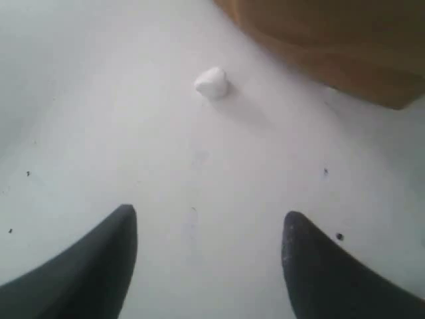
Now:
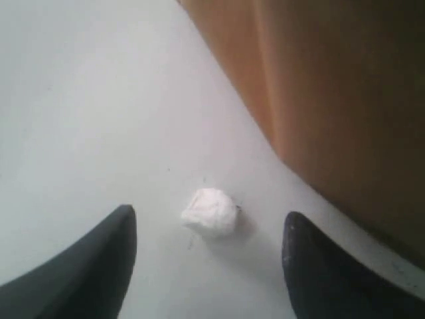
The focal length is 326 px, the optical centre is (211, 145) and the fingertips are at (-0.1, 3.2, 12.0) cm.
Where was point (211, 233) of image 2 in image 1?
[213, 95]
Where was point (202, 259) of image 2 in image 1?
[209, 111]
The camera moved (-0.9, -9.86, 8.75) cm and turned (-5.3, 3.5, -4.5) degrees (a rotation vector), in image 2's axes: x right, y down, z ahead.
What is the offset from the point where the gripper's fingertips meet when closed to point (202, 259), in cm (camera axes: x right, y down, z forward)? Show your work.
In image 1: (209, 111)
Lens distortion: small
With the camera's turn undone = (209, 111) rotated by (5.3, -3.5, 4.5) degrees = (193, 79)
Parallax in y = 79 - 259 = -180 px
Pixels from centre = 79 - 145 = -66 px
Depth = (focal length * move down - pixels from centre * move ahead) / parallax = (326 * (-9.86) - (-66) * 8.75) / (-180) = (-3214.36 - (-577.5)) / (-180) = -2636.86 / (-180) = 14.6 cm
Right of the camera = (x - centre x) * depth / focal length = (202 - 211) * 14.6 / 326 = -0.4 cm
Down from the camera = (y - centre y) * depth / focal length = (259 - 145) * 14.6 / 326 = 5.1 cm
Offset = (right, down, depth) - fingertips = (-0.4, 5.1, 14.6) - (-0.1, 3.2, 12.0) = (-0.3, 1.9, 2.6) cm
Between the fingers? no
